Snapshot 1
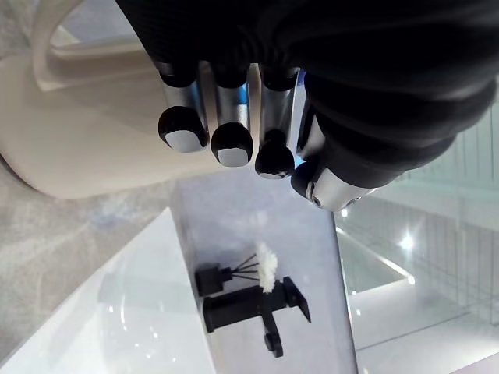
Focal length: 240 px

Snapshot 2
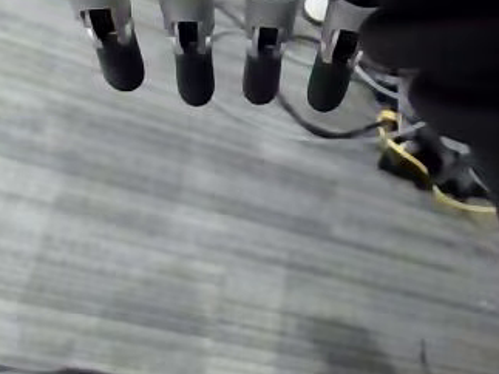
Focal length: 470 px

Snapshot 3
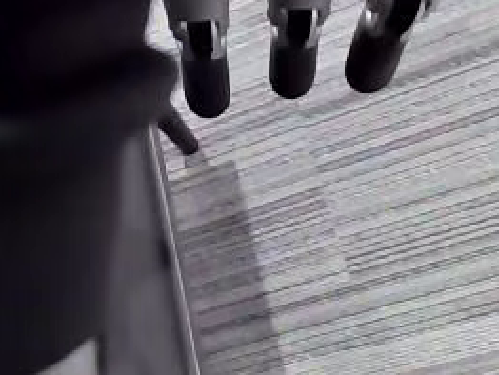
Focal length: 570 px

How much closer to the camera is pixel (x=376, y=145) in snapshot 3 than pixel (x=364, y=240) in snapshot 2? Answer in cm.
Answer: 12.8
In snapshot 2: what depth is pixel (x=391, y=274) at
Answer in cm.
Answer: 76.5
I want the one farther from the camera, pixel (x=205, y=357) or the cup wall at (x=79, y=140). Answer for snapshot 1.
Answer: pixel (x=205, y=357)
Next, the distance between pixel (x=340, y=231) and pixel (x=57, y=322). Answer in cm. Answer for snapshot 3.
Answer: 54.7
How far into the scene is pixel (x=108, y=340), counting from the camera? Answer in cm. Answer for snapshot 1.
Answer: 28.8
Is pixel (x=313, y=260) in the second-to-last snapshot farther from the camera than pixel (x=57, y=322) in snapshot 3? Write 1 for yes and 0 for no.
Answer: 1
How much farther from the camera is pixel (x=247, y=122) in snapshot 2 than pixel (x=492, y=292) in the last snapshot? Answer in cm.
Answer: 19.1
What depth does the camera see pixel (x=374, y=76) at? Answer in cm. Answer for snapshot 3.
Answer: 18.6
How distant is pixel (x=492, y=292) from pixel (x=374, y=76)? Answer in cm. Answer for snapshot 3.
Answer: 44.6
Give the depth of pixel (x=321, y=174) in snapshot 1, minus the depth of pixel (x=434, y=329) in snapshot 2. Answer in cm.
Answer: -68.4
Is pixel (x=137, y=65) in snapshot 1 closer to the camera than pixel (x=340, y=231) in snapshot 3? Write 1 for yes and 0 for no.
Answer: 1
